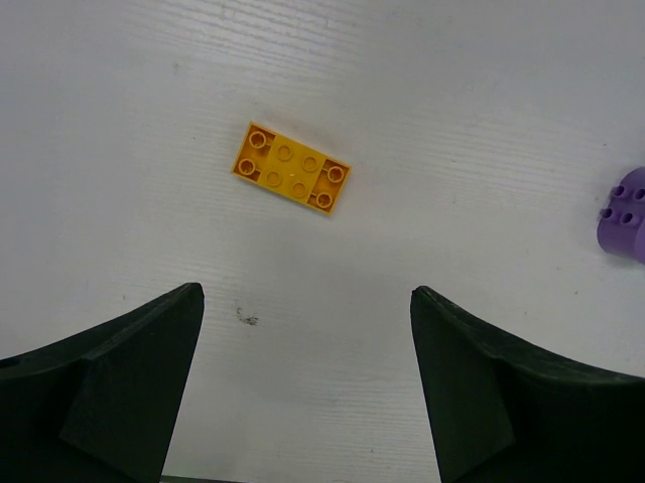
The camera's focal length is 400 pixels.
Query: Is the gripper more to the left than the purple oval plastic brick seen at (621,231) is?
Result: Yep.
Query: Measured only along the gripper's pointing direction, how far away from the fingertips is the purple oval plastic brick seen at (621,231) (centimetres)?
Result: About 9 centimetres, forward only.
